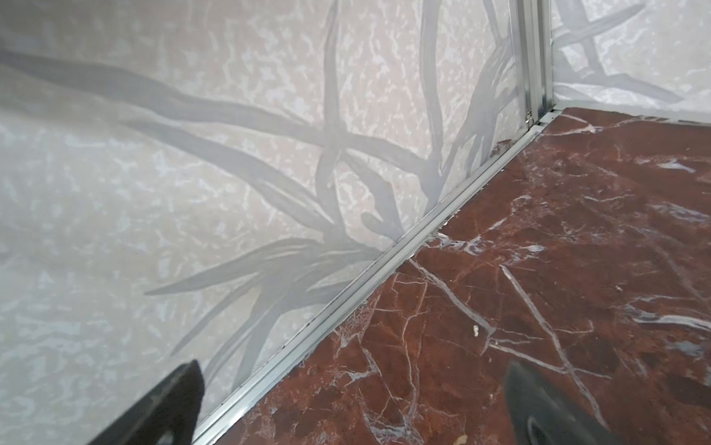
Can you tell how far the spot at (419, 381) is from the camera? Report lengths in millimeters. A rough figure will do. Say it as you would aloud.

Two hundred forty-nine millimetres

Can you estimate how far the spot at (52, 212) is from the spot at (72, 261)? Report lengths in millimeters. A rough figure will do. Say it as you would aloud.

Forty millimetres

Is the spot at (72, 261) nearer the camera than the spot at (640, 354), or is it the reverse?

The spot at (640, 354)

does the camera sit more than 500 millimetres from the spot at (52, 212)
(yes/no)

No

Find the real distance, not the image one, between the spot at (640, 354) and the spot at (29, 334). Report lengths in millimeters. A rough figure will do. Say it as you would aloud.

Four hundred forty-six millimetres

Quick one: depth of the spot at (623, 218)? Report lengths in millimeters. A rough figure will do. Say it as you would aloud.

Two hundred sixty-six millimetres

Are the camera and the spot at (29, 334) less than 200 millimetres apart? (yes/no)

No

